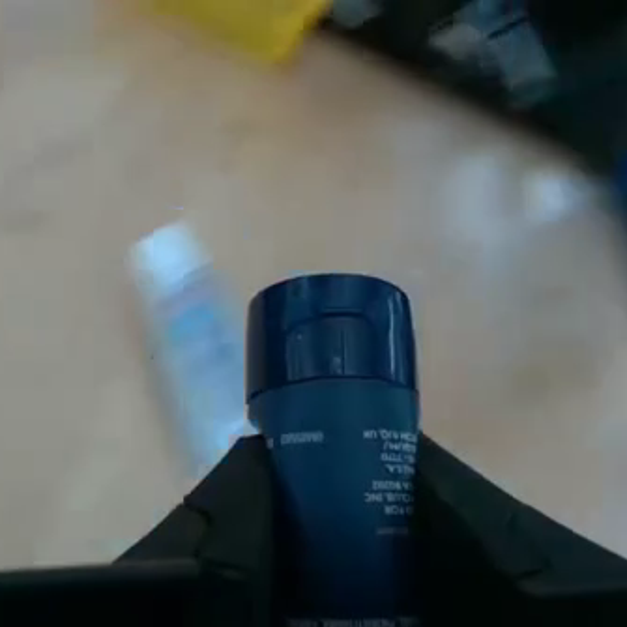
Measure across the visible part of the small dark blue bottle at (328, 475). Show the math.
Physical span ≈ 2.0 cm
Opposite edges: (272, 479), (414, 470)
Apparent span = √((414 − 272)² + (479 − 470)²) = 142 px
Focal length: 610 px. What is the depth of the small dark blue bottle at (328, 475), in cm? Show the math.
Distance from the camera = focal length × physical span ÷ apparent span = 610 × 2.0 ÷ 142 = 8.6 cm
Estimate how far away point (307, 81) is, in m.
0.385
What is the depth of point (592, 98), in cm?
45.5
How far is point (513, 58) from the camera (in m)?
0.467
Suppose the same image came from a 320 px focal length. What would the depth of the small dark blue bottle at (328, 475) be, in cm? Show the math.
Distance from the camera = focal length × physical span ÷ apparent span = 320 × 2.0 ÷ 142 = 4.5 cm
